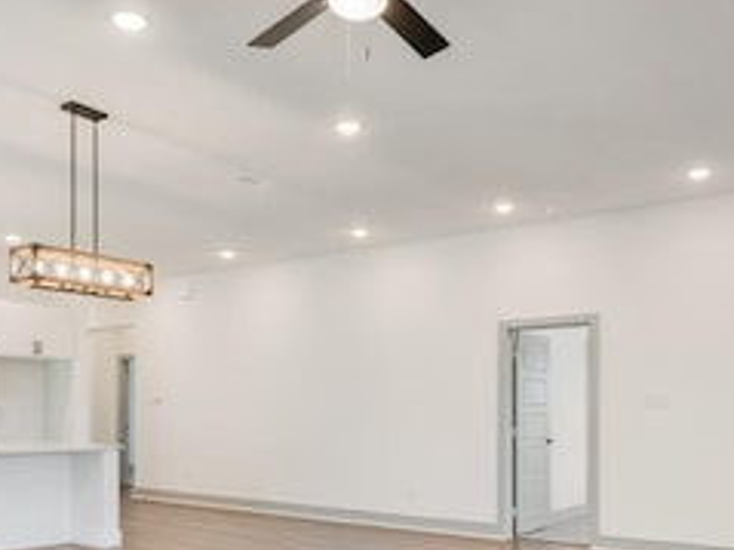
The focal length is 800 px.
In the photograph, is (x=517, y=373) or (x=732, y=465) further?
(x=517, y=373)

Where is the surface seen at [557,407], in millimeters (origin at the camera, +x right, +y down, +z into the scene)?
(2198, 1573, 9136)

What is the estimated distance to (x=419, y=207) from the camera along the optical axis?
7529 millimetres

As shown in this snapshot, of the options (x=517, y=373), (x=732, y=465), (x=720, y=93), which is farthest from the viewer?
(x=517, y=373)

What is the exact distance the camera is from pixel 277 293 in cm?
991

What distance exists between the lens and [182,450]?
34.6 ft

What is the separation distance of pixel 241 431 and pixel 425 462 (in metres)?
2.75

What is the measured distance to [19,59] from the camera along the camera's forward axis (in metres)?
4.61

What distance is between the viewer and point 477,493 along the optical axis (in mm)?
7835

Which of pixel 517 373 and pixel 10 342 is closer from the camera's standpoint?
pixel 517 373

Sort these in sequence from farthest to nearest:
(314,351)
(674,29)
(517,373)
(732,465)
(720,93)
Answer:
(314,351)
(517,373)
(732,465)
(720,93)
(674,29)

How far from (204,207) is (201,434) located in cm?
390

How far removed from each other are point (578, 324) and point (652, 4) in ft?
13.3

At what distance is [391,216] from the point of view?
7.89 m

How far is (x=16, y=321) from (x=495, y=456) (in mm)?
5836

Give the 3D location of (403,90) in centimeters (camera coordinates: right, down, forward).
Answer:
(22, -101, 495)

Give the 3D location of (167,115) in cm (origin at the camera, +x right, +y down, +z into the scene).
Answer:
(-127, -96, 542)

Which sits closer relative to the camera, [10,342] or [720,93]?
[720,93]

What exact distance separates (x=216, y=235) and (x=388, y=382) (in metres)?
2.41

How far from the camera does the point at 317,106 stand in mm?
5214

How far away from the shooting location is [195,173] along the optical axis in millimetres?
6629

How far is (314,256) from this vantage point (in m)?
9.60

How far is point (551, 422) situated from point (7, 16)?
260 inches
